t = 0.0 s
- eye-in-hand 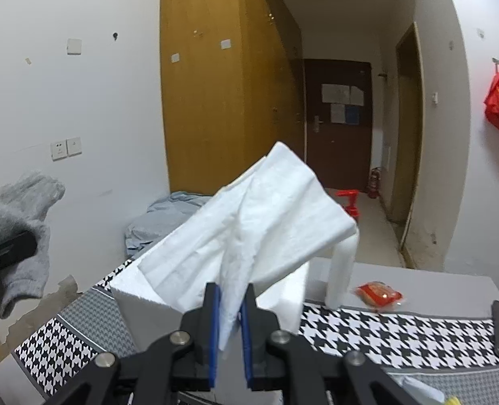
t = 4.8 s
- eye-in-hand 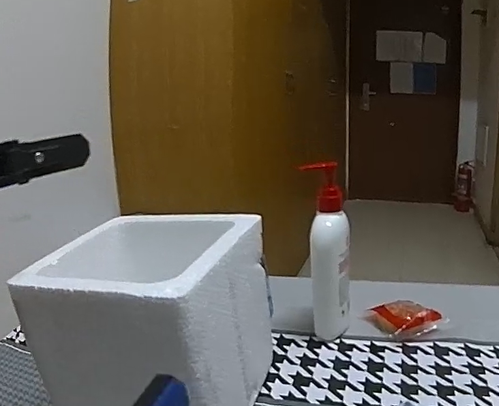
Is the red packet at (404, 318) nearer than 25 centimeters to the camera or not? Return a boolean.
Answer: false
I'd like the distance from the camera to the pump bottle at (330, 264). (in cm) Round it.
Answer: about 44 centimeters
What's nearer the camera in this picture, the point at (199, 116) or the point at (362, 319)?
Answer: the point at (362, 319)
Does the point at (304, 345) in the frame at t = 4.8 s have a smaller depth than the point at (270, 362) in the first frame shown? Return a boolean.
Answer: false
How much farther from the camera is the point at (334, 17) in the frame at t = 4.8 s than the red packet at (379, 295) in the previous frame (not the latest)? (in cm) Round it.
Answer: 271 centimeters
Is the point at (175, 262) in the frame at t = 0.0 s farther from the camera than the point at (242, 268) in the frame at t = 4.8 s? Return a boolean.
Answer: false
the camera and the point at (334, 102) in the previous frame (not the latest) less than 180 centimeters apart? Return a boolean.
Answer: false
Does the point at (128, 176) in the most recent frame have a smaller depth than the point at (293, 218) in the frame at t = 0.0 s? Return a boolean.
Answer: false
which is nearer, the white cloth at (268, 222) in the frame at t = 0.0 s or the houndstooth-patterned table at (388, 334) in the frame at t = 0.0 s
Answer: the white cloth
